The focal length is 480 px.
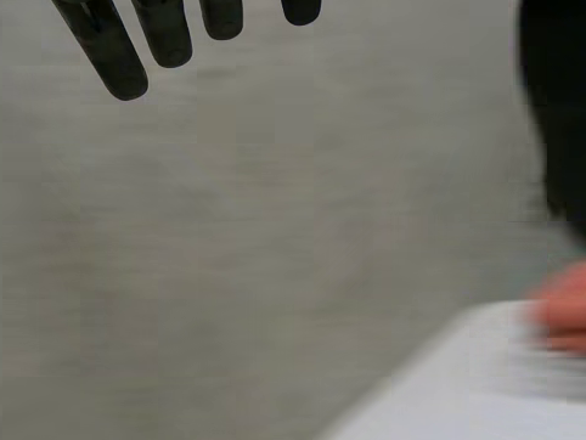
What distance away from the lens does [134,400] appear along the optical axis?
0.587 m

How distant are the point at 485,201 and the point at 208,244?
26.08 inches

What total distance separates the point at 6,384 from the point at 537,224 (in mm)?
1106

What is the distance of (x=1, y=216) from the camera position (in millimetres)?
553

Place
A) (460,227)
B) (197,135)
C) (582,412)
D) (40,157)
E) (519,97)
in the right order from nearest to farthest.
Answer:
(582,412)
(40,157)
(197,135)
(460,227)
(519,97)

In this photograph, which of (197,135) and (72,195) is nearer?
(72,195)

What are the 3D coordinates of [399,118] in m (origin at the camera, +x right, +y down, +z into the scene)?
(0.215, -0.205, 0.948)

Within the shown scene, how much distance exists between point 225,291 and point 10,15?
1.466ft

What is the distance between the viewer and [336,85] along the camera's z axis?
87.3cm

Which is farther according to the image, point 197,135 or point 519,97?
point 519,97

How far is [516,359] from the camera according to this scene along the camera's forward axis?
647mm

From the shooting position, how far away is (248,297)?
0.694m

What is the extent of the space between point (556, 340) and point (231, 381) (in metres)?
0.432

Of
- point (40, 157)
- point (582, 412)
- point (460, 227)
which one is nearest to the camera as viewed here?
point (582, 412)

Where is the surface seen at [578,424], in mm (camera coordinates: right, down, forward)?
(286, 206, 468)

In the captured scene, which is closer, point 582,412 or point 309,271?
point 582,412

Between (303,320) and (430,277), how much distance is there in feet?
0.987

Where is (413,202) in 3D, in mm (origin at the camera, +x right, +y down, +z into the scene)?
(236, -35, 919)

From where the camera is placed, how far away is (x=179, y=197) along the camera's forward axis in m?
0.670

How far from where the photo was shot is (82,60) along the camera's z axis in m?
0.637

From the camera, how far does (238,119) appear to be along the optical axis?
746mm

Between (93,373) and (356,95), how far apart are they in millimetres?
636

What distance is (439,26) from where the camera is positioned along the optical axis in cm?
109.0
